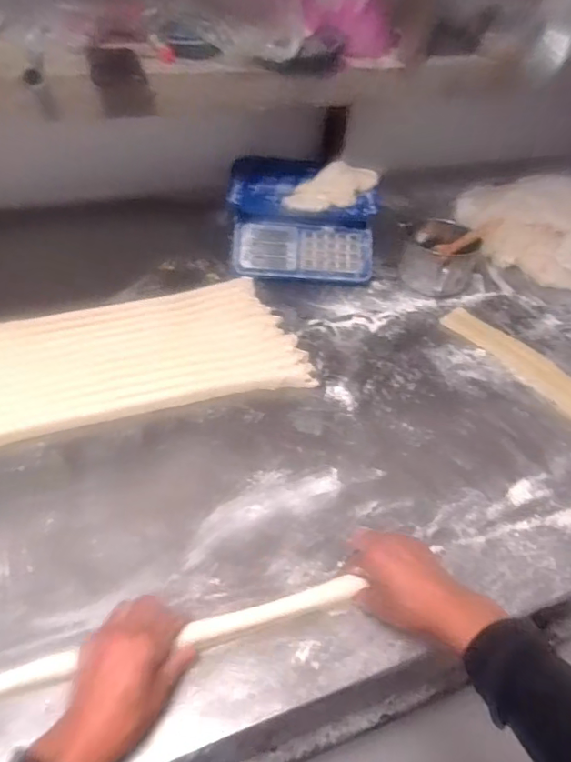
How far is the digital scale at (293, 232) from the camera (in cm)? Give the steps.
Opposite edges: (228, 206), (377, 206)
Actual size ≈ 30.2 cm
Size in pixels = 377 - 228 = 149 px
Focal length ≈ 530 px
Depth = focal length * actual size / size in pixels = 530 * 30.2 / 149 = 107.4 cm
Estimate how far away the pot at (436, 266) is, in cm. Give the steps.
Opposite edges: (400, 257), (479, 257)
Actual size ≈ 14.8 cm
Size in pixels = 479 - 400 = 79 px
Depth = focal length * actual size / size in pixels = 530 * 14.8 / 79 = 99.3 cm
